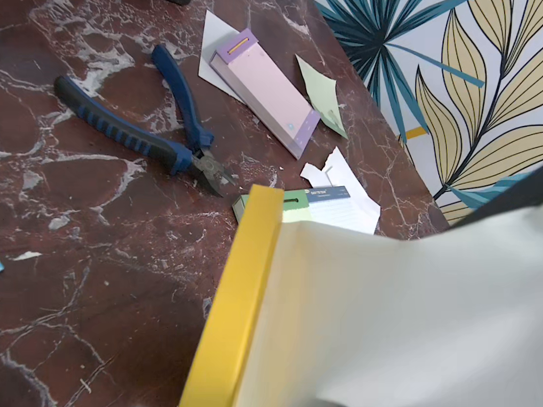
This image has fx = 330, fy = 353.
Operator: Camera-to-spot at (58, 199) range (m)? Return JSON.
Robot: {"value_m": 0.206}
Operator: The spot at (58, 199) is how far from the spot at (107, 355) (m)? Return JSON.
Robot: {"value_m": 0.101}
Operator: I want to know how far the spot at (151, 17) is from the camera. Give it in m. Return JSON.
Robot: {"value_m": 0.355}
Operator: The spot at (50, 273) — depth (m)? Return JSON.
Robot: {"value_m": 0.183}
